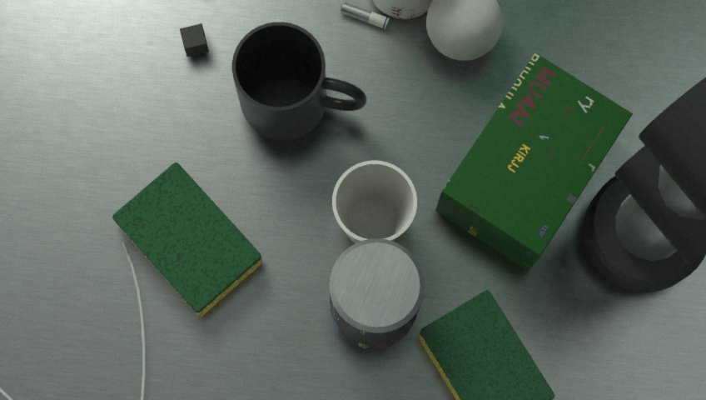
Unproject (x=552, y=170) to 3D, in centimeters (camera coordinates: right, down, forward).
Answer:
(16.4, -2.4, 105.0)

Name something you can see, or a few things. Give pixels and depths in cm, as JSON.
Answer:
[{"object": "sponge", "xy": [188, 238], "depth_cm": 107.8}, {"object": "mug", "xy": [285, 80], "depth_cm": 113.5}]

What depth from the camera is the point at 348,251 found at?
993 mm

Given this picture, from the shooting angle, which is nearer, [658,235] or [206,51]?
[658,235]

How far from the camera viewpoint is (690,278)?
110.0 cm

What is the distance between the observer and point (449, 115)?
1133 millimetres

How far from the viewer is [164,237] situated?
1.078 m

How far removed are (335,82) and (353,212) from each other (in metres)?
0.119

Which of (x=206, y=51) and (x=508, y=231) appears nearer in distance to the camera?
(x=508, y=231)

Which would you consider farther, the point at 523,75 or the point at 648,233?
the point at 523,75

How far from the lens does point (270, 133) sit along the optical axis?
111.2 centimetres

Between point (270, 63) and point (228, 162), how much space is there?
3.81 inches

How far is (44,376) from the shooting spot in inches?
42.39

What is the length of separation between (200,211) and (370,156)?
0.516 ft

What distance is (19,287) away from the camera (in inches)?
43.08

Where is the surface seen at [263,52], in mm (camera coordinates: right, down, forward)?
(-78, -128, 1111)

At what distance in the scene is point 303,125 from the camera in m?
1.101

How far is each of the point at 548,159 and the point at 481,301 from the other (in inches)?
5.08
